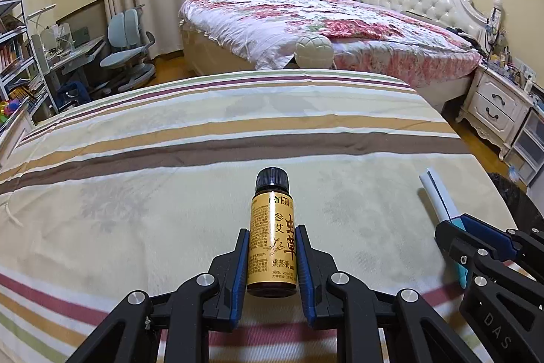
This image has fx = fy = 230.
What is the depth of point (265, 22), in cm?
58.7
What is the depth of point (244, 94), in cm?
26.1
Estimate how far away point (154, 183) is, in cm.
16.8
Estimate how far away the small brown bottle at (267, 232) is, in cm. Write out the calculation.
Real size ≈ 2.1 cm
Opposite edges: (249, 232), (294, 232)
Size in the image = 294 - 249 = 45 px
Depth = focal length · real size / size in the image = 230 · 2.1 / 45 = 10.7 cm
